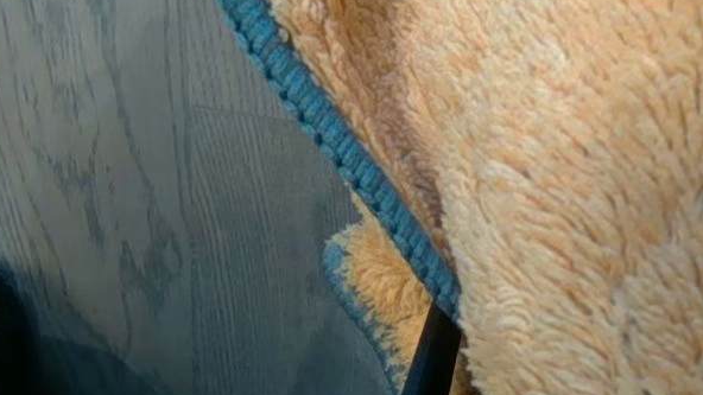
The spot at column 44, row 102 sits 0.470 metres from the camera.
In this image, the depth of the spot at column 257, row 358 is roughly 0.494 metres.
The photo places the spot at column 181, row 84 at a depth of 0.445 metres.
